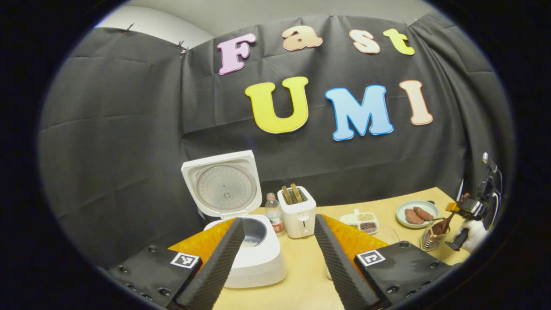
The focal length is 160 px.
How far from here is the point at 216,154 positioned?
1.000m

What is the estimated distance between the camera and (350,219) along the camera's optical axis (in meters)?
0.591

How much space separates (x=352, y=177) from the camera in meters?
0.833

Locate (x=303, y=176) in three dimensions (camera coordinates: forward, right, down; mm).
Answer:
(902, 161, 140)

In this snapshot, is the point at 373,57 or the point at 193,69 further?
the point at 193,69

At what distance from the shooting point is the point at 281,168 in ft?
3.039

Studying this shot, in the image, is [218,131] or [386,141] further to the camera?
[218,131]

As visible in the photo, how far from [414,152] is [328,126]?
1.872 ft

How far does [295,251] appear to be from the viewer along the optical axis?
0.500 m

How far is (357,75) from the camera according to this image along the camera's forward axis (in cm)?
71.6

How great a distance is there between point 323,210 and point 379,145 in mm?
503

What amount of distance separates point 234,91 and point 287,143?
1.654 ft

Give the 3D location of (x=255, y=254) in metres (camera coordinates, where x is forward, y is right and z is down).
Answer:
(0.316, -0.049, 0.275)

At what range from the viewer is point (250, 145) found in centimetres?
94.3

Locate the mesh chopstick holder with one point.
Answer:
(432,239)

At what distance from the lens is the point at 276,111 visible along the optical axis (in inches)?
34.61

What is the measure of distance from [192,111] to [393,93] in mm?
1319
